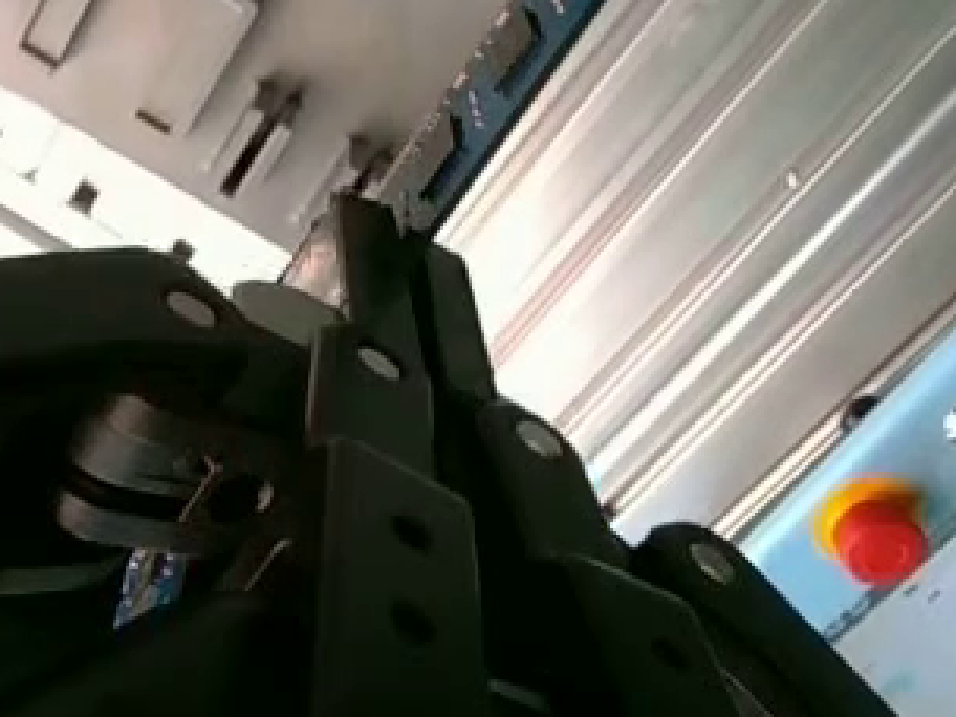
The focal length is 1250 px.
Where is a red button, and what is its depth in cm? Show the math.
Location: (882, 545)
Endpoints: (862, 505), (900, 581)
Size in the image = sqrt((900 - 862)**2 + (581 - 505)**2) = 85 px
Physical size ~ 2.9 cm
Depth = focal length * physical size / size in the image = 1250 * 2.9 / 85 = 42.6 cm
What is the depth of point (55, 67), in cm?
40.7
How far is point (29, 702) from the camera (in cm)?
7.6
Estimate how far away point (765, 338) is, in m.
0.45
